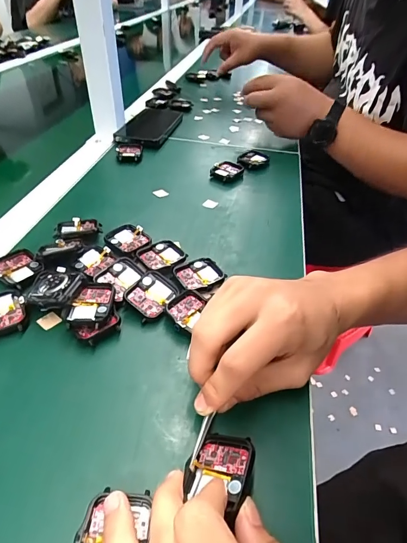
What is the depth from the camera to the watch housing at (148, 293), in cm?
30.7
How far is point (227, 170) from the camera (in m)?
0.497
